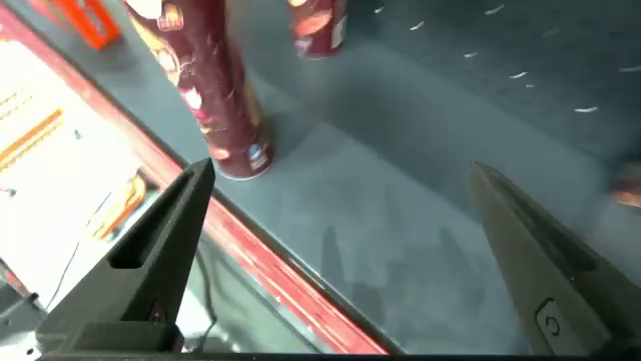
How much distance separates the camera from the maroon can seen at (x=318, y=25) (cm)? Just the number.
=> 37.7
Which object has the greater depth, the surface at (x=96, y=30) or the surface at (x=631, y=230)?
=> surface at (x=96, y=30)
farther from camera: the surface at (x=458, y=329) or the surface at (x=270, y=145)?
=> surface at (x=270, y=145)
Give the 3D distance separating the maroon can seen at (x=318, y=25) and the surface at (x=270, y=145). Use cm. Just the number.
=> 15.4
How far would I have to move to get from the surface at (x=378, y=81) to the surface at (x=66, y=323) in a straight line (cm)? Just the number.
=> 40.9
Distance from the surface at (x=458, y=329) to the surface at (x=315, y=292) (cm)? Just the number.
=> 12.7
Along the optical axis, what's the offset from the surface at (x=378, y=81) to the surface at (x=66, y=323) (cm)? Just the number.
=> -35.7
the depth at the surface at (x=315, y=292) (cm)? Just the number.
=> 29.8
